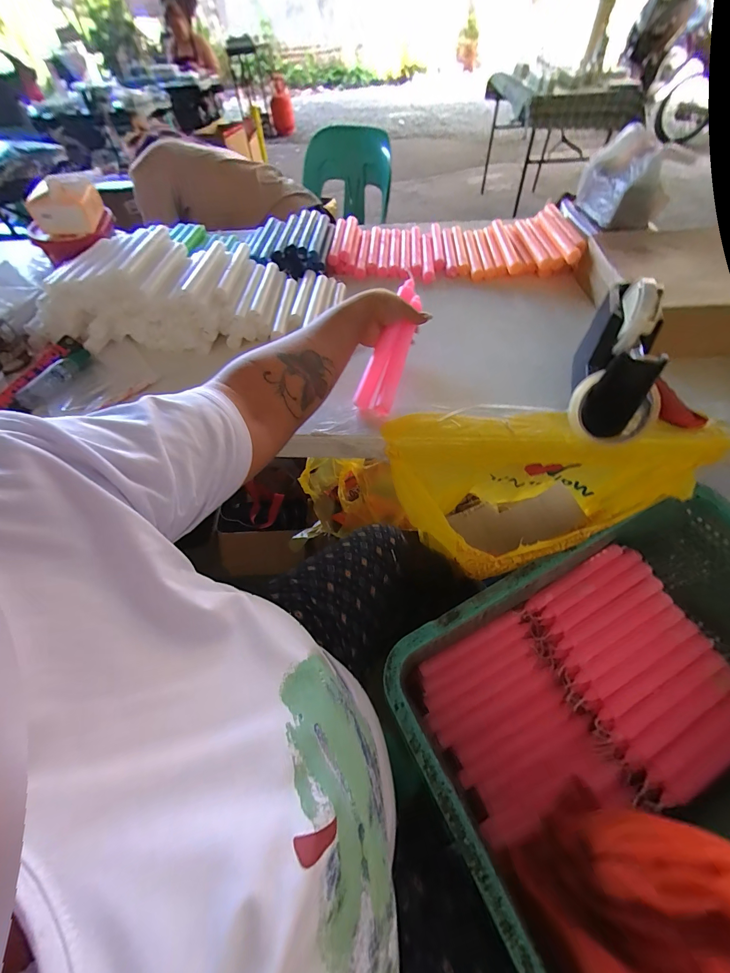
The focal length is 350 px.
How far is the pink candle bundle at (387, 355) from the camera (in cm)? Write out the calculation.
Opposite edges: (414, 281), (361, 413)
Real size ≈ 20.0 cm
Size in the image = √((414 - 361)² + (413 - 281)²) = 142 px
Distance from the camera = focal length × real size / size in the image = 350 × 20.0 / 142 = 49.3 cm
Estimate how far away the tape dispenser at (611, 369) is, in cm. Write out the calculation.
Opposite edges: (640, 279), (609, 441)
Real size ≈ 18.8 cm
Size in the image = √((640 - 609)² + (441 - 279)²) = 165 px
Distance from the camera = focal length × real size / size in the image = 350 × 18.8 / 165 = 39.9 cm
